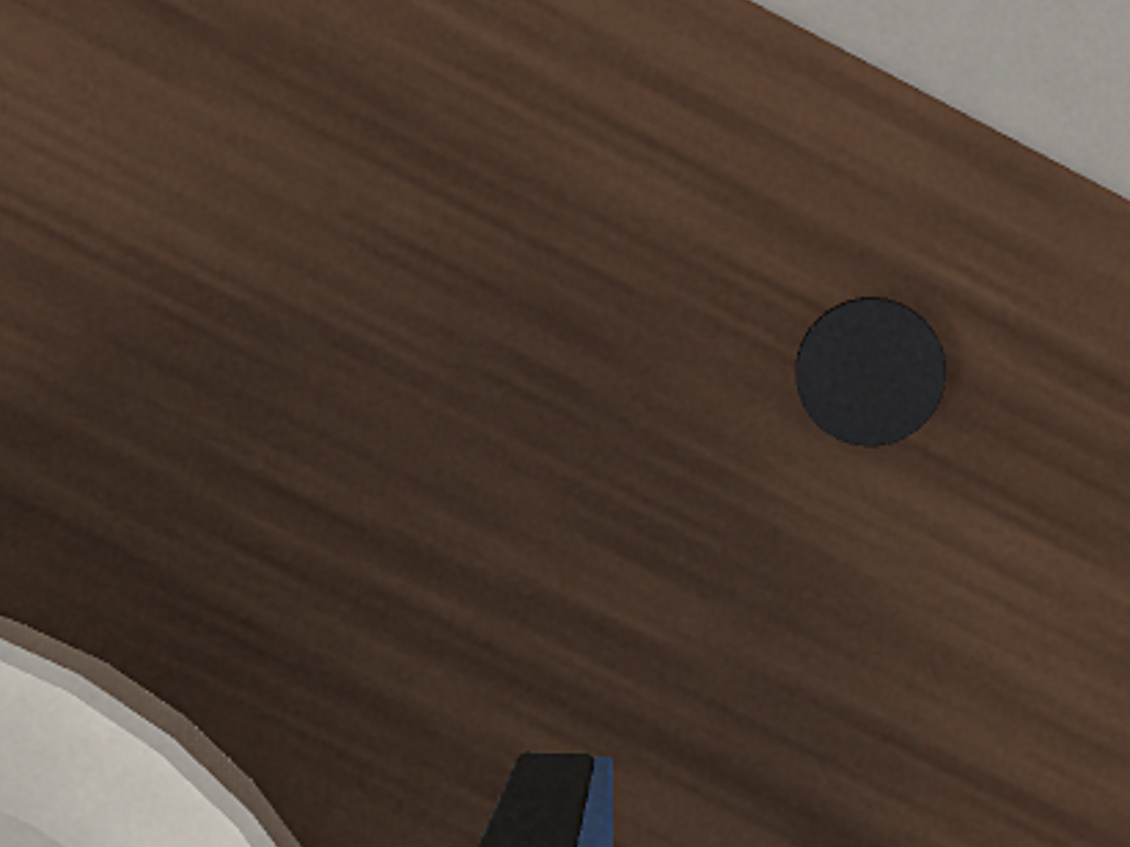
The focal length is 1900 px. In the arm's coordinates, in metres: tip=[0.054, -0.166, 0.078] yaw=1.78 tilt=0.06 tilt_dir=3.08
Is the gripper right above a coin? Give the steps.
Coin: at (870, 372)
Spot straight below the gripper: (913, 412)
Gap right in the picture ≈ -0.008 m
Gap up in the picture ≈ 0.007 m
Picture right, in the arm's axes = (cos(yaw), sin(yaw)) = (cos(1.78), sin(1.78)) = (-0.208, 0.978)
Picture up, in the arm's axes = (-sin(yaw), cos(yaw)) = (-0.978, -0.208)
Move = gap right × picture right + gap up × picture up = -0.008 × (-0.208, 0.978) + 0.007 × (-0.978, -0.208) = (-0.005, -0.009) m
Target = tip + move = (0.054, -0.166) + (-0.005, -0.009) = (0.049, -0.175) m
Distance to move = √((-0.005)² + (-0.009)²) = 0.010 m
Lined up (within 0.02 m)? 0.010 < 0.02, so yes
